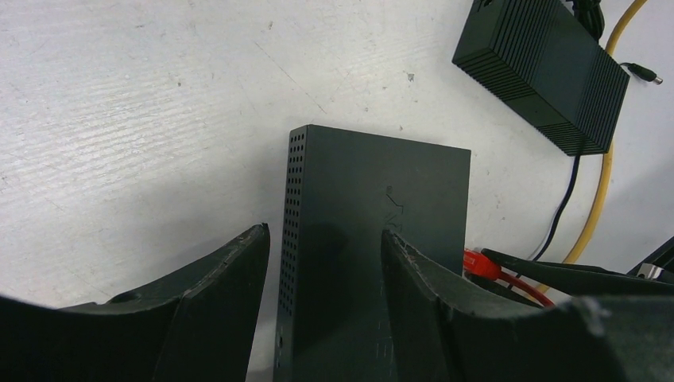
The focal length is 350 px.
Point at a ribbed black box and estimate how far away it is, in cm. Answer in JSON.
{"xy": [529, 53], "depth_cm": 20.8}
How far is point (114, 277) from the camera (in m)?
0.14
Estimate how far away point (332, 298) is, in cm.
15.9
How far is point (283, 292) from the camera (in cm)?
16.6
